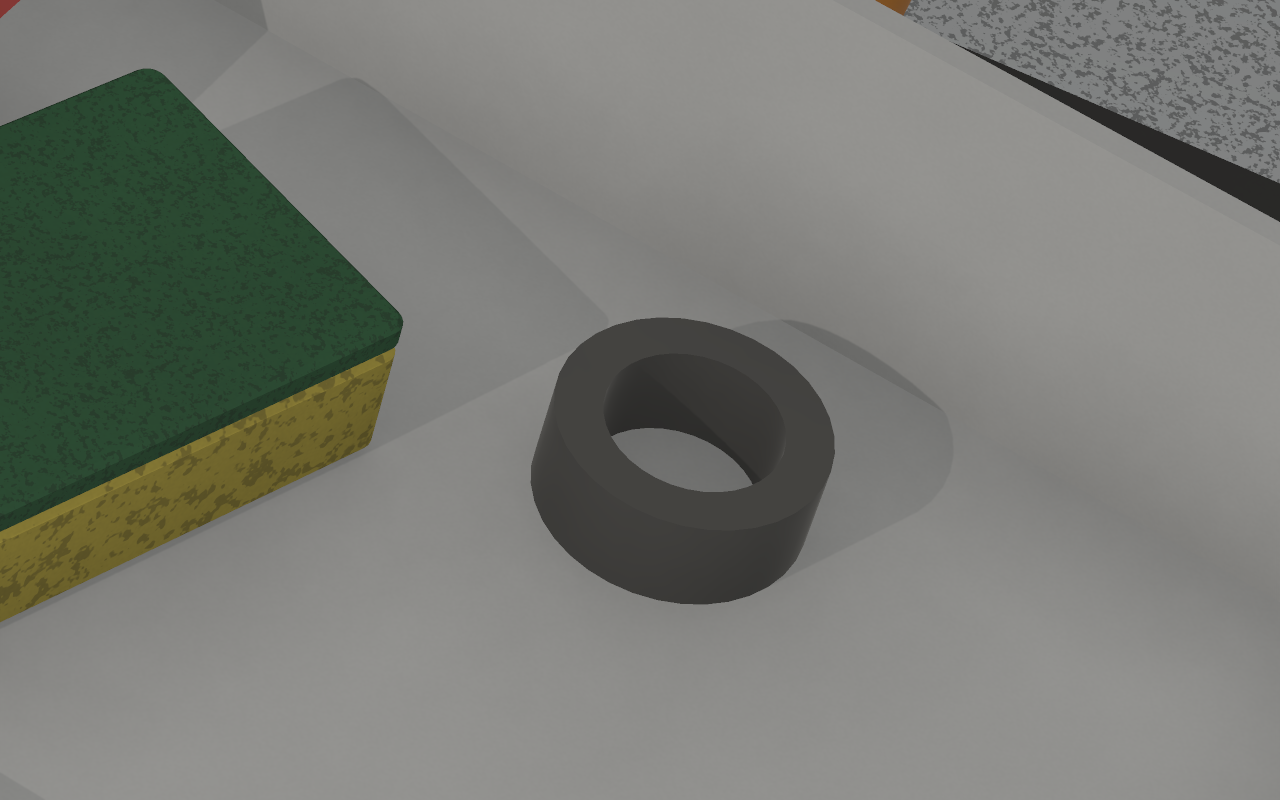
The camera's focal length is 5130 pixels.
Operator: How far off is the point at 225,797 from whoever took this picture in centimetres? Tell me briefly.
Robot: Depth: 81.7 cm.
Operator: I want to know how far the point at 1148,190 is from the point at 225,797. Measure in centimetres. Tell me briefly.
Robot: Around 18.7 cm, point to point.
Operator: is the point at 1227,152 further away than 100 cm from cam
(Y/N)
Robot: Y
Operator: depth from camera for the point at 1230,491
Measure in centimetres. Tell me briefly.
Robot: It's about 89.2 cm away.
